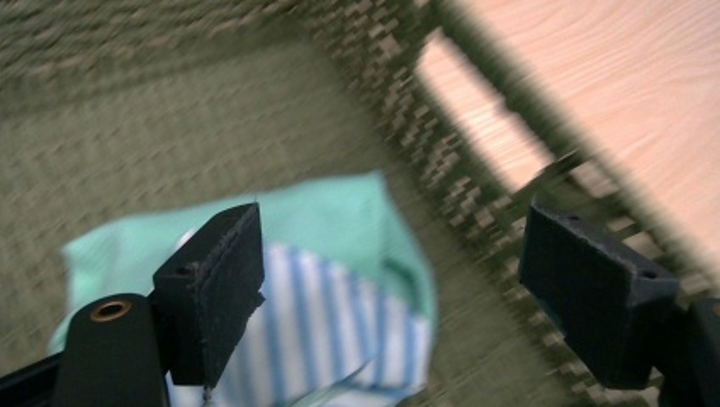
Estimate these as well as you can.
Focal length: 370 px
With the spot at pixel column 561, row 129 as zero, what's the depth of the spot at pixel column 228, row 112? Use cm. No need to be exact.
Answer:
Something like 12 cm.
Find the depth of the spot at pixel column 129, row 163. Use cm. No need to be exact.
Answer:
Depth: 22 cm.
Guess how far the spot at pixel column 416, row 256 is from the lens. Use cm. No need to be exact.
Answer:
Looks like 22 cm.
